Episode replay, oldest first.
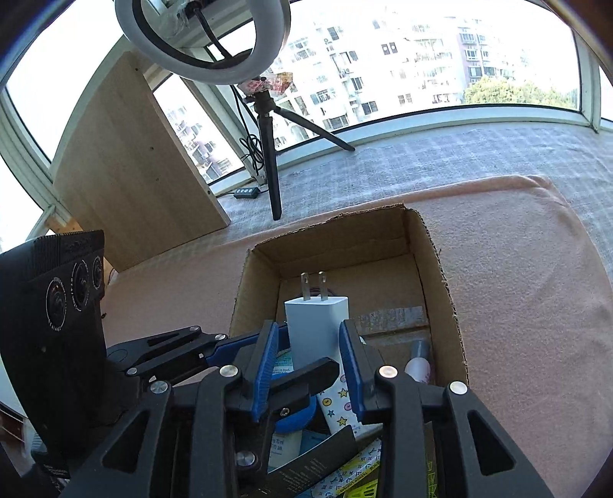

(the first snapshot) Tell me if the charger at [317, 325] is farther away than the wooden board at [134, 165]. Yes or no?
no
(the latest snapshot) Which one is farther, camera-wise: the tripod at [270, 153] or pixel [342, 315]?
the tripod at [270, 153]
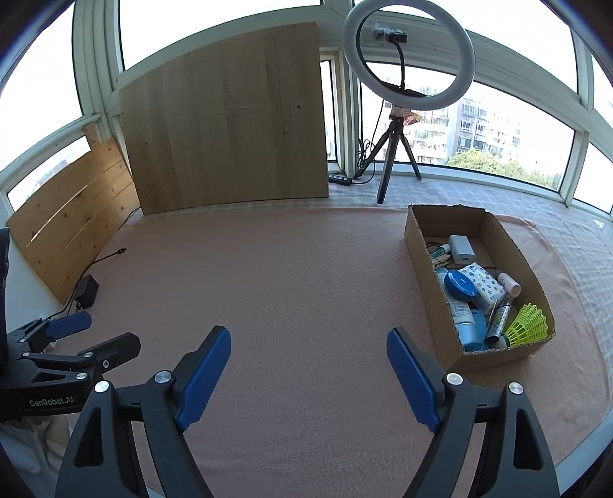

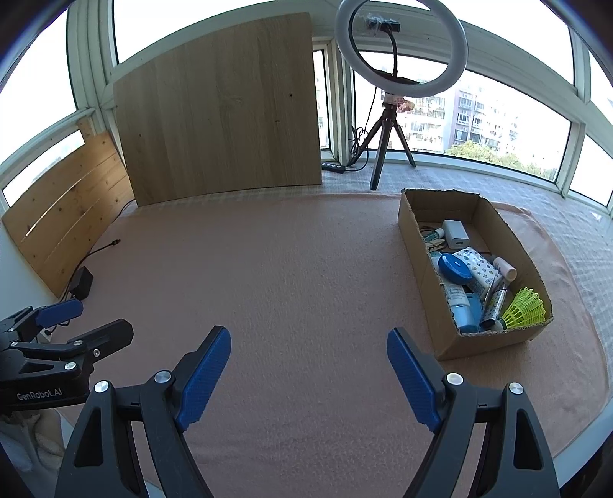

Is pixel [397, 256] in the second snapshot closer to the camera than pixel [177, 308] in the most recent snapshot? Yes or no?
no
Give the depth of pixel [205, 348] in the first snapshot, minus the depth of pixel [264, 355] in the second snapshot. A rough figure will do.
-14cm
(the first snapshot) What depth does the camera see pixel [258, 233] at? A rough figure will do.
36cm
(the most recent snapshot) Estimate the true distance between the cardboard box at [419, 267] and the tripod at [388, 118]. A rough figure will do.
35cm
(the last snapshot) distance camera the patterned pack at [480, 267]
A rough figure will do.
26cm
